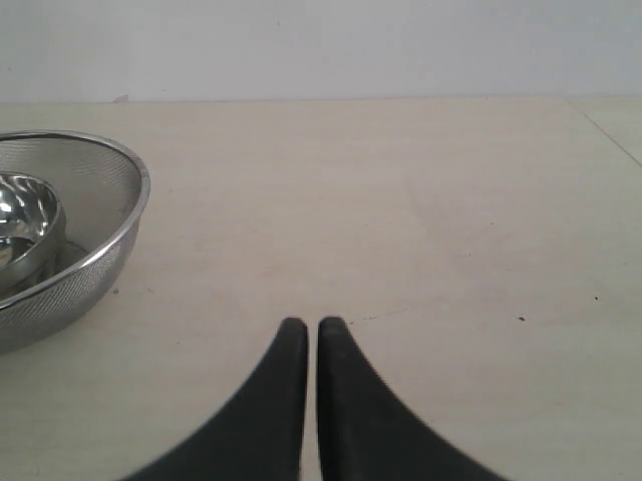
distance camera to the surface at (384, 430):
0.070m
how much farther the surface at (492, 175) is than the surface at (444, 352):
0.183m
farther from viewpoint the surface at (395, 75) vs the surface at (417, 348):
the surface at (395, 75)
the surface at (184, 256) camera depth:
0.395m
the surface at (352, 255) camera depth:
0.393m
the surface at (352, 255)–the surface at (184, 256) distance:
0.134m
